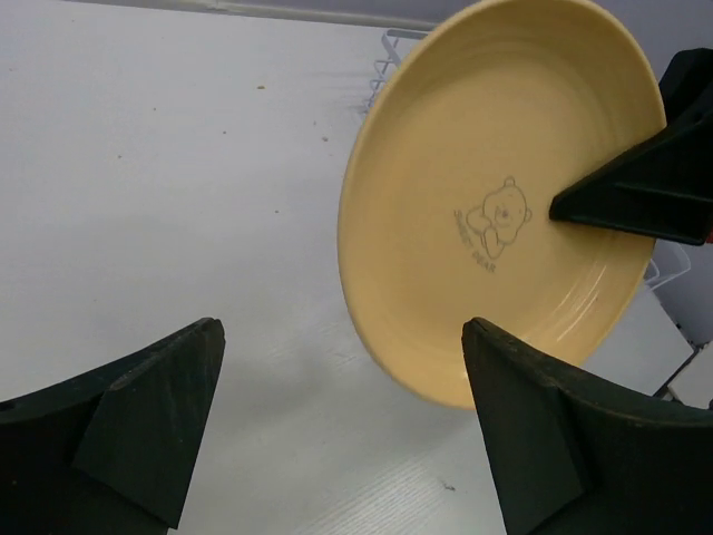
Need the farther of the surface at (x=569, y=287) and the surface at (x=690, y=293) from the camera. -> The surface at (x=690, y=293) is farther.
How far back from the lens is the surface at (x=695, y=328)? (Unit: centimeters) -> The depth is 73.0 centimeters.
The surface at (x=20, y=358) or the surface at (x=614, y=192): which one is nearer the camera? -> That's the surface at (x=614, y=192).
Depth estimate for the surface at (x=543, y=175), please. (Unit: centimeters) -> The camera is 23.4 centimeters from the surface at (x=543, y=175).
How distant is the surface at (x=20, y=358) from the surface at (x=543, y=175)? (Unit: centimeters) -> I get 35.9 centimeters.
